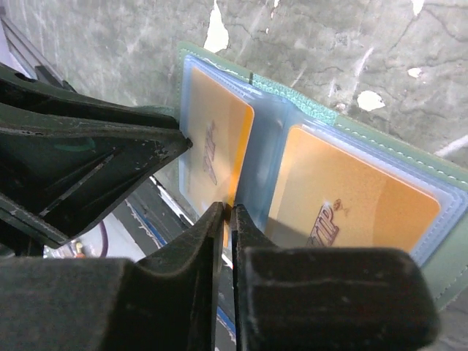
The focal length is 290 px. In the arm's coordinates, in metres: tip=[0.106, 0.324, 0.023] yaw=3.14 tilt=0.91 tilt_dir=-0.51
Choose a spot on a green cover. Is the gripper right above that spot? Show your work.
Green cover: pixel (446, 270)
Spot straight below the gripper: (249, 197)
Offset right in the picture ≈ 0.089 m
Offset up in the picture ≈ 0.016 m (measured parallel to the ground, though from here the point appears below the landing spot)
Picture right, in the arm's axes = (cos(yaw), sin(yaw)) = (cos(3.14), sin(3.14)) = (-1.000, 0.002)
Picture up, in the arm's axes = (-sin(yaw), cos(yaw)) = (-0.002, -1.000)
Move = offset right × picture right + offset up × picture up = 0.089 × (-1.000, 0.002) + 0.016 × (-0.002, -1.000) = (-0.089, -0.016) m
Goal = tip + move = (0.106, 0.324) + (-0.089, -0.016) = (0.017, 0.308) m
Distance to move = √((-0.089)² + (-0.016)²) = 0.090 m
Lined up (within 0.02 m)? 0.090 ≥ 0.02, so no
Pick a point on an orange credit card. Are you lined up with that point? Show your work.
Orange credit card: pixel (335, 200)
Spot straight below the gripper: (249, 197)
Offset right in the picture ≈ 0.052 m
Offset up in the picture ≈ 0.027 m
Picture right, in the arm's axes = (cos(yaw), sin(yaw)) = (cos(3.14), sin(3.14)) = (-1.000, 0.002)
Picture up, in the arm's axes = (-sin(yaw), cos(yaw)) = (-0.002, -1.000)
Move = offset right × picture right + offset up × picture up = 0.052 × (-1.000, 0.002) + 0.027 × (-0.002, -1.000) = (-0.052, -0.027) m
Goal = tip + move = (0.106, 0.324) + (-0.052, -0.027) = (0.054, 0.297) m
Distance to move = √((-0.052)² + (-0.027)²) = 0.059 m
Lined up (within 0.02 m)? 0.059 ≥ 0.02, so no
